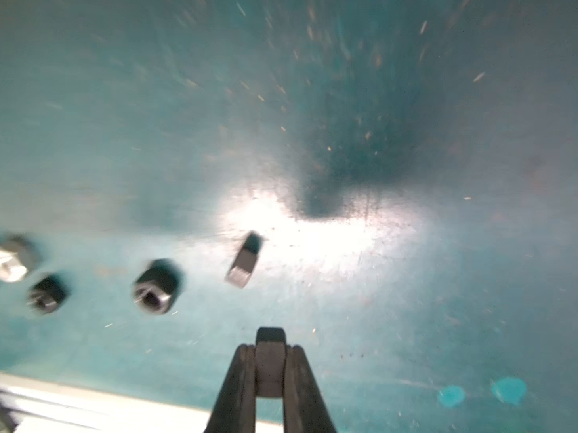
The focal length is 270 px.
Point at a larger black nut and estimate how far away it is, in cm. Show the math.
Pixel: (156, 286)
Edge pixels: (145, 311), (166, 268)
Size in the image = √((166 − 145)² + (311 − 268)²) = 48 px
Physical size ≈ 2.8 cm
Depth = focal length × physical size ÷ size in the image = 270 × 2.8 ÷ 48 = 15.8 cm
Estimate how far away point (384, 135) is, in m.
0.110
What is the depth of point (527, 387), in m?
0.140
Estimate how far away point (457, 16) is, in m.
0.091
